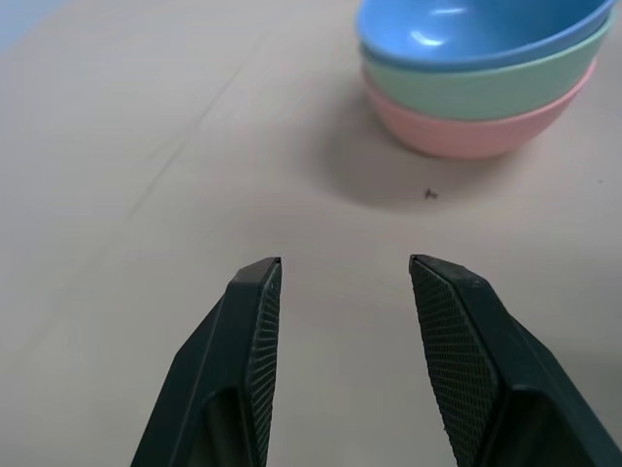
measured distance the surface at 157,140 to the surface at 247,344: 324 millimeters
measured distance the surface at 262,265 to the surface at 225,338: 27 millimeters
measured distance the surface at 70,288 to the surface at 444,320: 270 millimeters
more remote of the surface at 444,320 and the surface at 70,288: The surface at 70,288
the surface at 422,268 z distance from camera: 90 millimeters
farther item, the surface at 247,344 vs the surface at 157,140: The surface at 157,140
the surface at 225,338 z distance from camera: 64 millimeters
